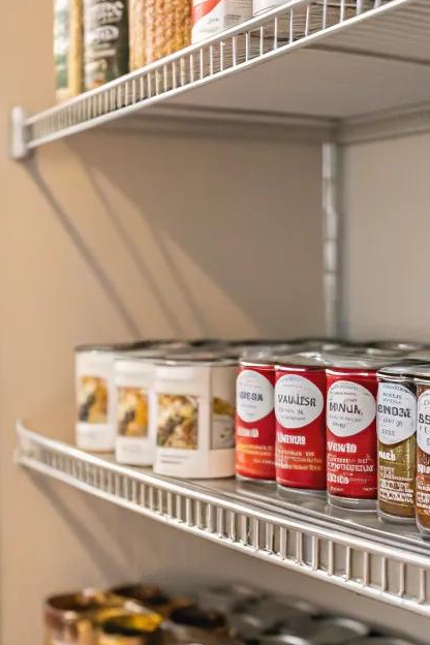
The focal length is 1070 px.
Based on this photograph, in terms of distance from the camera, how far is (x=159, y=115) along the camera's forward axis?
4.76ft

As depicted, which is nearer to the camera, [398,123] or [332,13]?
[332,13]

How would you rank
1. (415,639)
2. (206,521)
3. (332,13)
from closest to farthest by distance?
(332,13) < (206,521) < (415,639)

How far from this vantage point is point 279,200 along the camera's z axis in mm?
1622

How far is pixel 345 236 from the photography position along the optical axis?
161 centimetres

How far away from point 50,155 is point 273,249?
367mm

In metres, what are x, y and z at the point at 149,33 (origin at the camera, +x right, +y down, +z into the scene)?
(-0.07, -0.29, 1.13)

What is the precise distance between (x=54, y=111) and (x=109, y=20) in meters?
0.13

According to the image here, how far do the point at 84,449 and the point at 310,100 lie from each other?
502 mm

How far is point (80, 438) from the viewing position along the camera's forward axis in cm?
132

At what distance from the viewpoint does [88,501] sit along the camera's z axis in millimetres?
1486

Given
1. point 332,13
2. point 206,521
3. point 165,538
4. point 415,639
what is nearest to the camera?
point 332,13

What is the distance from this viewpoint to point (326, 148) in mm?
1613

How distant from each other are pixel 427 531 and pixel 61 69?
79 cm

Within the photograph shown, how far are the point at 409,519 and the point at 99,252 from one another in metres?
0.78

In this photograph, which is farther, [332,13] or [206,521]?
[206,521]

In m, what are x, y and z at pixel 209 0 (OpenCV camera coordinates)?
(0.00, -0.29, 0.98)

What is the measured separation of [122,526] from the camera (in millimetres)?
1515

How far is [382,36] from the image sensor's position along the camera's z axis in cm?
90

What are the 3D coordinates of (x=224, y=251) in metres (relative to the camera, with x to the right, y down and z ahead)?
(0.02, -0.10, 1.60)

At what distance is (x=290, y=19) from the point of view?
846 millimetres

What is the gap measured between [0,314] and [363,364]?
65cm

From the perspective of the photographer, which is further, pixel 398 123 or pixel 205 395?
pixel 398 123
